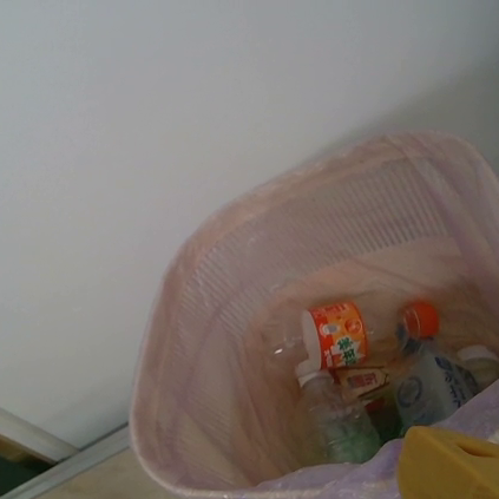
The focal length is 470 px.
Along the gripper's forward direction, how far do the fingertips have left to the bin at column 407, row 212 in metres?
0.282
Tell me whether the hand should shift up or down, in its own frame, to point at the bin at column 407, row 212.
down
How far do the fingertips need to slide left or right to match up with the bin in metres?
0.168 to the right
